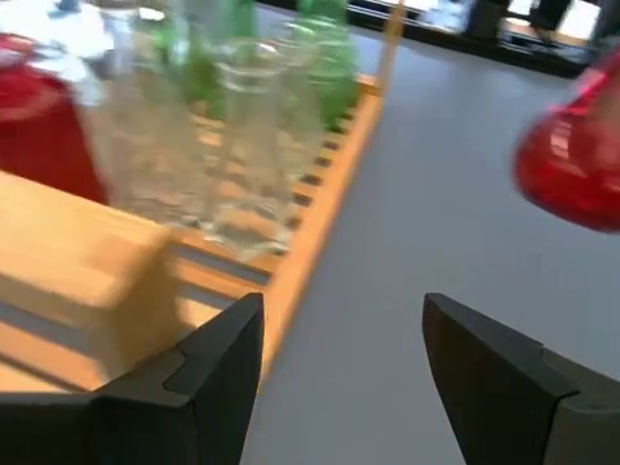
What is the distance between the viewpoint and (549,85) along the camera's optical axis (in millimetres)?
530

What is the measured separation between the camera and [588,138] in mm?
177

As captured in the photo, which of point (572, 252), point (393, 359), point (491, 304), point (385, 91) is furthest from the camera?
point (385, 91)

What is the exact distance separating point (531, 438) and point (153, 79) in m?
0.266

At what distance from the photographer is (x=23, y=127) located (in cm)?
18.2

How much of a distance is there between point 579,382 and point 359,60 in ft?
1.704

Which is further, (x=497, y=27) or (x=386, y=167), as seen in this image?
(x=497, y=27)

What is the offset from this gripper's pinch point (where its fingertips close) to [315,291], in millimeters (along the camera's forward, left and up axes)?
(165, 5, -18)

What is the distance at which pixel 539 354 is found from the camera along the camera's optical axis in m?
0.072

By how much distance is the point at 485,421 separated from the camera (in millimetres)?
77

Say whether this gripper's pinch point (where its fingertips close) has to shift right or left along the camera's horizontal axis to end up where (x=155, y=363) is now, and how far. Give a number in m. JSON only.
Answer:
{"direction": "left", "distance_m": 0.033}

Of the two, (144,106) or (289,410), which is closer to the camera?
(289,410)

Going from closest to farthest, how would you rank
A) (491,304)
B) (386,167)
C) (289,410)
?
(289,410)
(491,304)
(386,167)

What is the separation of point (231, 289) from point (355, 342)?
3.30 inches

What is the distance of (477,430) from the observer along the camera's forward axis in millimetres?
79

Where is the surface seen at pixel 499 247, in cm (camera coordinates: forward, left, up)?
(32.2, -14.5, -1.1)

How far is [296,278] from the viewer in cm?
26.7

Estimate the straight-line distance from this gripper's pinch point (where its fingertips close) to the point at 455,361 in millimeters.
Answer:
32

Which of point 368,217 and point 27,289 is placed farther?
point 368,217

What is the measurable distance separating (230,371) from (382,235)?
0.253 metres

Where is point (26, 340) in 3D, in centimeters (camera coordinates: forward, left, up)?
(22.6, 15.7, -6.0)

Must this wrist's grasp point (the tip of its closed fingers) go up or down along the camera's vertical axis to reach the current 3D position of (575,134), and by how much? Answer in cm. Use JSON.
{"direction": "up", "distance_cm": 6.2}

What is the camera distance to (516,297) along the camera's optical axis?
289 mm

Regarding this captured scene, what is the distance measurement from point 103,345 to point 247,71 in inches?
7.63

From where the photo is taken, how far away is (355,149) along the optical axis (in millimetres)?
363

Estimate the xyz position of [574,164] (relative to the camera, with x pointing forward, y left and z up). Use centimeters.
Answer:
(17.9, -11.3, 2.9)
